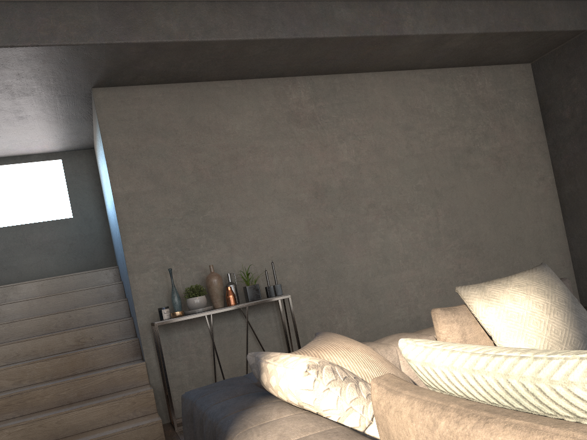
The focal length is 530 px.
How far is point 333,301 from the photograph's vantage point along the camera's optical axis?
4.80 meters

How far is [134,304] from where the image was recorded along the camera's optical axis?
13.8ft

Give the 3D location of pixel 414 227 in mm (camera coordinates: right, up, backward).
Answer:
(1184, -73, -5222)

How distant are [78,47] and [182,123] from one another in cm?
107

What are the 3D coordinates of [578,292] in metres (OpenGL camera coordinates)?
(3.13, -0.80, -5.80)

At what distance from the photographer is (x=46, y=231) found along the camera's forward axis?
18.5 feet

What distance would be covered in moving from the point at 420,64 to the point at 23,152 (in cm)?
412

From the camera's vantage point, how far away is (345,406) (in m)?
1.34

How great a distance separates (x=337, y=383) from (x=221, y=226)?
333 cm

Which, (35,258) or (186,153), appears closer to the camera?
(186,153)

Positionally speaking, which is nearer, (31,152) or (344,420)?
(344,420)

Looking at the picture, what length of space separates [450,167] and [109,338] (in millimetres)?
3683

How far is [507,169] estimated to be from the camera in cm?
573

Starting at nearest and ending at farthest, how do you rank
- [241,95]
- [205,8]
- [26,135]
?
[205,8] < [241,95] < [26,135]

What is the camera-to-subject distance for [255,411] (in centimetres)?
147

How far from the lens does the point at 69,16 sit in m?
3.70

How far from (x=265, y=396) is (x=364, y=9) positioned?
371cm

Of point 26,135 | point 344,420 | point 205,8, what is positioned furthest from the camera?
point 26,135

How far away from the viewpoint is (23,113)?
182 inches

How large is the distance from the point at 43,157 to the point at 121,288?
172cm

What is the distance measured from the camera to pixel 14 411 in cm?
378

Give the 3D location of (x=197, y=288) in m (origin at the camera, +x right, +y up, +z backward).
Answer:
(-0.75, -0.53, -4.15)
